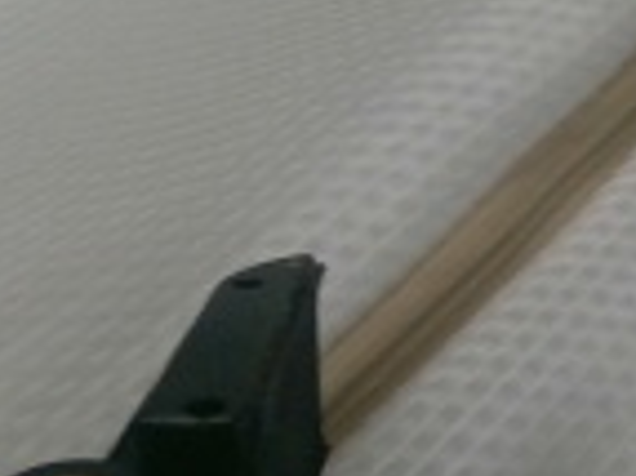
What is the distance between the camera and the surface at [104, 126] in cm?
19.1 cm
Say the depth of the zipper at [509, 202]. [cm]
13.7 cm
Compare the surface at [237, 322] with the surface at [438, 149]: which one is closer to the camera?
The surface at [237, 322]
Estimate the distance from the camera to the surface at [624, 166]. [cm]
14.6 cm
Can you measure the surface at [624, 166] to the surface at [46, 166] in cm?
10.3 cm
